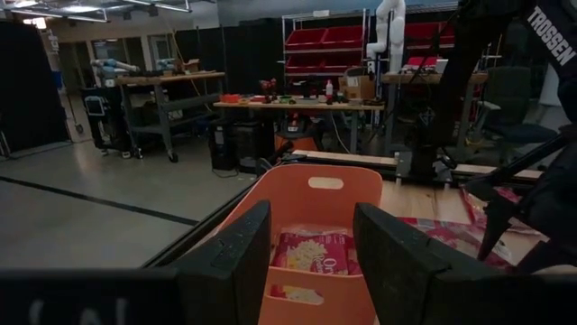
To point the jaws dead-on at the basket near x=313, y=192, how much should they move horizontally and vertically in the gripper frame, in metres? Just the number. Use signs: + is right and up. 0.028, -0.164
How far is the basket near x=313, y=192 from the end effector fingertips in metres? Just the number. 0.402
